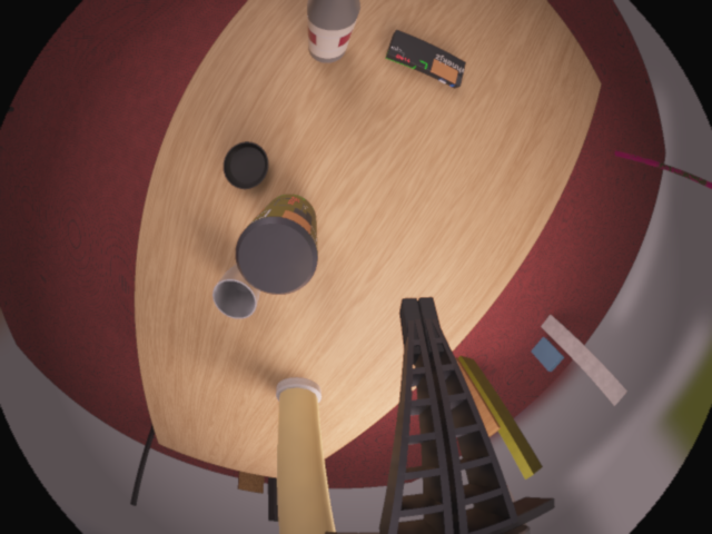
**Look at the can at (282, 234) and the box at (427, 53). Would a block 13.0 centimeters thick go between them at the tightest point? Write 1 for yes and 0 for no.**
1

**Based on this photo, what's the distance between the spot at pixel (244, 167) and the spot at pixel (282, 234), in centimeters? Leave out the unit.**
14.2

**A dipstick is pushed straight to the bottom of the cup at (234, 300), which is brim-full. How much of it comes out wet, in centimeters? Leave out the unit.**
5.2

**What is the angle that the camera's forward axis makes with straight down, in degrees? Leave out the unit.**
28

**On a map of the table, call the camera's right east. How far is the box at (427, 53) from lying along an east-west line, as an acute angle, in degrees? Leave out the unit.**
15

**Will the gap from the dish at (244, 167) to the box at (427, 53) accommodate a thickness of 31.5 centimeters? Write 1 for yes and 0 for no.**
0

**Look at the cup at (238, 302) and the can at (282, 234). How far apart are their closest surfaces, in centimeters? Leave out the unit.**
4.0

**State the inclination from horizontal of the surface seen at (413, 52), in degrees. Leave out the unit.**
0

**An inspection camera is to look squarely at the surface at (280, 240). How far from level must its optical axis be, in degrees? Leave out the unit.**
90

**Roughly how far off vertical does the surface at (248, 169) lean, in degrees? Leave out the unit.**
90

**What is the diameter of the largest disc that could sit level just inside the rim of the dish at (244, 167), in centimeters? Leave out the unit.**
5.3

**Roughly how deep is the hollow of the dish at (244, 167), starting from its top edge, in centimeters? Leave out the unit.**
0.9

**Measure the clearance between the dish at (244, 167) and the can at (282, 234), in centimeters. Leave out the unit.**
2.5

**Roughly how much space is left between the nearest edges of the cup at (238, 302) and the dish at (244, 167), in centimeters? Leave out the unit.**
9.4

